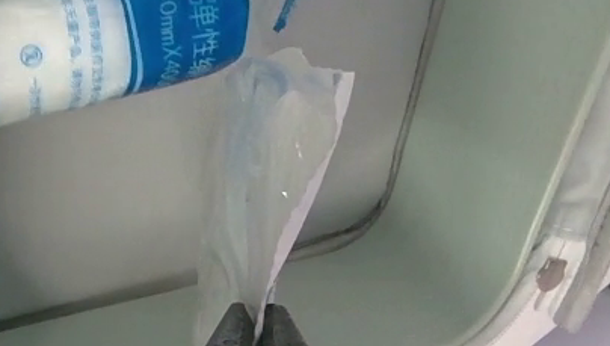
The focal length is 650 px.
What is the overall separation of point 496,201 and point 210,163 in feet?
0.353

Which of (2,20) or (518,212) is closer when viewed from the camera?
(2,20)

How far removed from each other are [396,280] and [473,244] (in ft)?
0.111

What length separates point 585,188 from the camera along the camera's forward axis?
0.752 ft

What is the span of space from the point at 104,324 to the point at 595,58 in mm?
179

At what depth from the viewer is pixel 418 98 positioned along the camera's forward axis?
0.889ft

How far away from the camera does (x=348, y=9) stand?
231mm

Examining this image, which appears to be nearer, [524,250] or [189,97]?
[189,97]

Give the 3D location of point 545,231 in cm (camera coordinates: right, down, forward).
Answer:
(8.6, 2.2, 23.8)

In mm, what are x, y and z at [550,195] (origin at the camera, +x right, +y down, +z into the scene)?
(85, 8, 231)

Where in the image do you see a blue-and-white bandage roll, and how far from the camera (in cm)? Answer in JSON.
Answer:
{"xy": [71, 30], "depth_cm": 14.3}

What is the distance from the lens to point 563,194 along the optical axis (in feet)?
0.760

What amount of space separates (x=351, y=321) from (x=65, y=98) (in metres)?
0.135

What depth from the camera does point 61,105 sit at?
0.494 feet

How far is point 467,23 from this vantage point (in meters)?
0.249

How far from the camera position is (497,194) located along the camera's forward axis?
247 mm

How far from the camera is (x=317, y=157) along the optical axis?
113 millimetres

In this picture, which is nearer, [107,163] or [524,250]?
[107,163]
